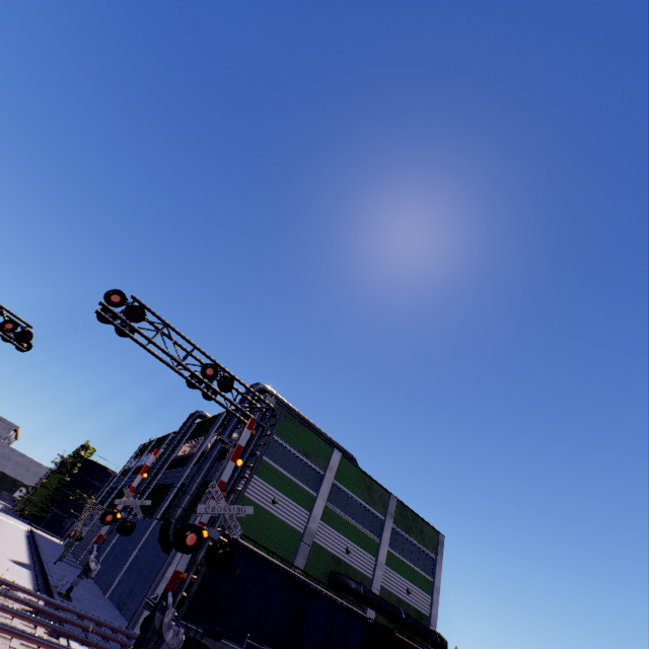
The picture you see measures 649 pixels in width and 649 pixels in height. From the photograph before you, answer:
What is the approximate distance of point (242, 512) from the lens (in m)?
10.8

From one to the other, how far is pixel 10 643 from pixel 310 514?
1911cm

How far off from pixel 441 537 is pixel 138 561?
1099 inches

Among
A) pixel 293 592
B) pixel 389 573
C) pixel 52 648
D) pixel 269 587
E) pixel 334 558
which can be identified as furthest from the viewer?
pixel 389 573

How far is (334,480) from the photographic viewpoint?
27.8m

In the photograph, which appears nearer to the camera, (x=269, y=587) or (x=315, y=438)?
(x=269, y=587)

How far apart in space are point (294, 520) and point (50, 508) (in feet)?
203

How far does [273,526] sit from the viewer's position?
23078mm

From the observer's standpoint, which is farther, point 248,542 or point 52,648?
point 248,542

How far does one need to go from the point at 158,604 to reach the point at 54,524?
229 ft

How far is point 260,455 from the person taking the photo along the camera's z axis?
13.1 m

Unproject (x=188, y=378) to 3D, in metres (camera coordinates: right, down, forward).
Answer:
(-5.48, 2.18, 13.05)

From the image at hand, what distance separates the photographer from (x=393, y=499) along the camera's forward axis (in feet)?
102

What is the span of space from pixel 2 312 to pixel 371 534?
30522mm

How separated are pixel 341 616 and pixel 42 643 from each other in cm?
1518

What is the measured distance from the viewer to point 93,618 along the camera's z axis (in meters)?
14.1

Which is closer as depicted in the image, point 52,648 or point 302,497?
point 52,648

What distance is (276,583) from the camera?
1703 centimetres

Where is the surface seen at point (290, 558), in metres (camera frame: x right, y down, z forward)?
(-2.42, 16.62, 23.08)

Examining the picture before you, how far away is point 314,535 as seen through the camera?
2486 centimetres

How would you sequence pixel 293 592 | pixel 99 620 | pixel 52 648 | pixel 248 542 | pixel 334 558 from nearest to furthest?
1. pixel 52 648
2. pixel 99 620
3. pixel 293 592
4. pixel 248 542
5. pixel 334 558

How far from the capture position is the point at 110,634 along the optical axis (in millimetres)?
12828

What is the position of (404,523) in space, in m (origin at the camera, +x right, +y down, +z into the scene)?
(7.65, 19.15, 31.19)
